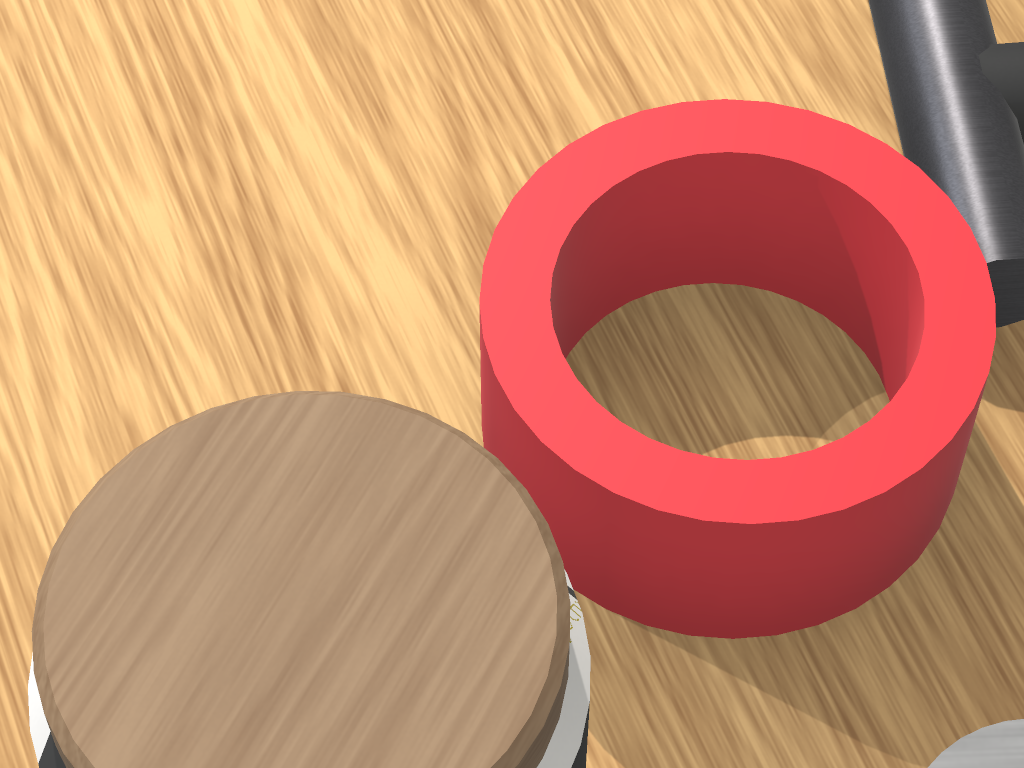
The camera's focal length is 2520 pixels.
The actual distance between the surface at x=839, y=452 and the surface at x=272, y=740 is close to seventeen centimetres.
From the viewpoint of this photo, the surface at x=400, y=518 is thirty-eight centimetres away.
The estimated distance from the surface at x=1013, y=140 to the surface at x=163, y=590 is twenty-seven centimetres.
